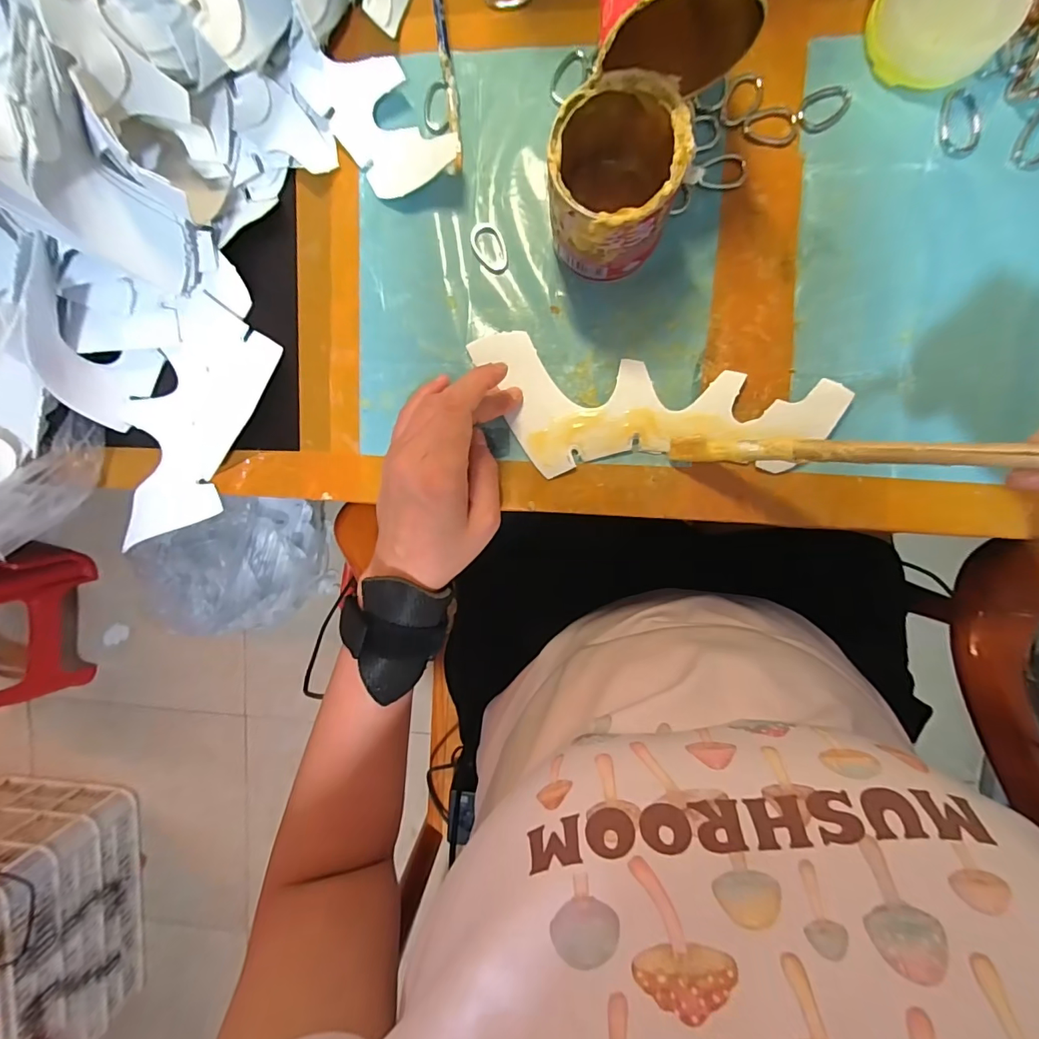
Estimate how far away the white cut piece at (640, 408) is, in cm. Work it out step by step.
Edges: (466, 347), (850, 406)
Real span ≈ 24.3 cm
Span in the image = √((850 - 466)² + (406 - 347)²) = 389 px
Focal length ≈ 460 px
Depth = focal length × real span / span in the image = 460 × 24.3 / 389 = 28.7 cm
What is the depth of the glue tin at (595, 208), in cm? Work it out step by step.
Edges: (660, 75), (578, 275)
Real span ≈ 11.5 cm
Span in the image = √((660 - 578)² + (275 - 75)²) = 216 px
Depth = focal length × real span / span in the image = 460 × 11.5 / 216 = 24.5 cm
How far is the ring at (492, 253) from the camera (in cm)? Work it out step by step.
Edges: (477, 223), (501, 275)
Real span ≈ 3.5 cm
Span in the image = √((501 - 477)² + (275 - 223)²) = 57 px
Depth = focal length × real span / span in the image = 460 × 3.5 / 57 = 28.2 cm
